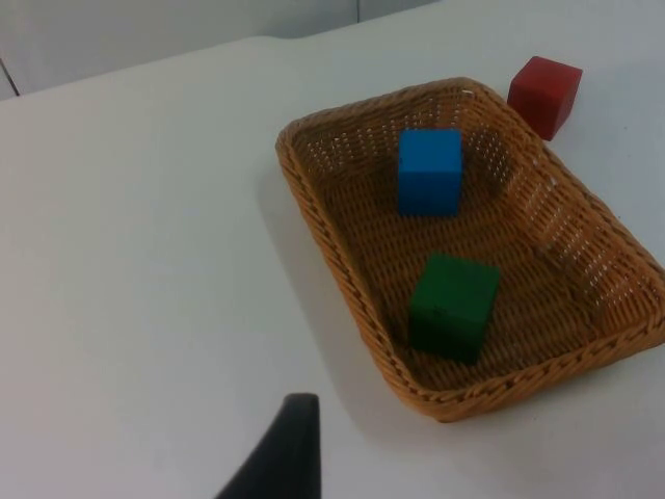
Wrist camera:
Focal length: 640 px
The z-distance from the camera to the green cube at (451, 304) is 406 mm.
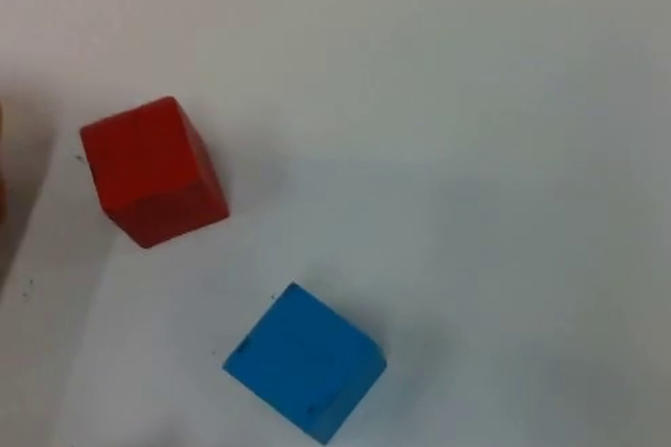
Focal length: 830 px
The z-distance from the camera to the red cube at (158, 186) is 400 mm.
